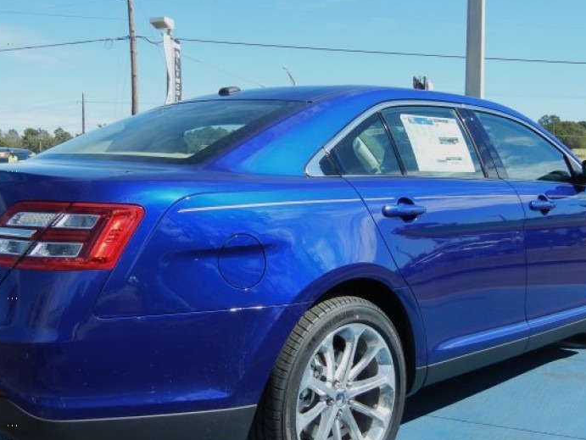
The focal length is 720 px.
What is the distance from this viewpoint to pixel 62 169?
8.20 ft

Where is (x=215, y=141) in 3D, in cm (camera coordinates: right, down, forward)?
(-31, -31, 282)

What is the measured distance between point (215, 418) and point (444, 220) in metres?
1.37

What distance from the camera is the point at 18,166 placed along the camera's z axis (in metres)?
2.57

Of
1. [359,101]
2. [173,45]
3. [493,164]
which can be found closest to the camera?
[359,101]

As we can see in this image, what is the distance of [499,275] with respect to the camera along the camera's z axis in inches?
135

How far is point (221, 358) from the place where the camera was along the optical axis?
2.32 metres

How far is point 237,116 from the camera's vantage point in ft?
10.2

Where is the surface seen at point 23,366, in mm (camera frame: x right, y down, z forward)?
(-787, 428, 2079)

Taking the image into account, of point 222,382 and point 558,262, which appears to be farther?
point 558,262

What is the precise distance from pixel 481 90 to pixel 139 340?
9636mm

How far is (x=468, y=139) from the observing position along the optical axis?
3.70m

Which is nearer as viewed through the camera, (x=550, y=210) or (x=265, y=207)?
(x=265, y=207)

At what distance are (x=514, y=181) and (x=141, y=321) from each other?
2326 mm

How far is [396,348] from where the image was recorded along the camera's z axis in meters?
2.91

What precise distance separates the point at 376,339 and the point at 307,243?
57 centimetres

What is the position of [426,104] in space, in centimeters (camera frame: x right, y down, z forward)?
(66, -57, 354)

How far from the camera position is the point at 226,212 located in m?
2.36

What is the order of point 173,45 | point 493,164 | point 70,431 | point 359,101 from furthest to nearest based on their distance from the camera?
point 173,45, point 493,164, point 359,101, point 70,431

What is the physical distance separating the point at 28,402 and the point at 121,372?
277 millimetres

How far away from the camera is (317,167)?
9.35 ft

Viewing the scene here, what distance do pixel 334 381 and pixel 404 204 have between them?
0.78 meters

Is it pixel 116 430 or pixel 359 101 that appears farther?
pixel 359 101
